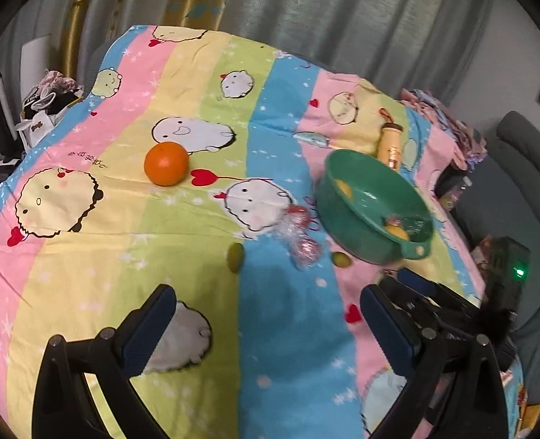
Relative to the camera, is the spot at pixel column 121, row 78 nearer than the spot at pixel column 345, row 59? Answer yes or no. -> yes
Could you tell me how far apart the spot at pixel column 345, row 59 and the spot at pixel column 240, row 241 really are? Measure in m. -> Roughly 1.030 meters.
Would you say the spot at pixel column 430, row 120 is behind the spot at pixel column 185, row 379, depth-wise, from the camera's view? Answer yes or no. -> yes
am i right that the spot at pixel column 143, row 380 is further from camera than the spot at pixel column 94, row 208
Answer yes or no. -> no
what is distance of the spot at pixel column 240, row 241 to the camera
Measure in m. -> I'd estimate 0.250 meters.
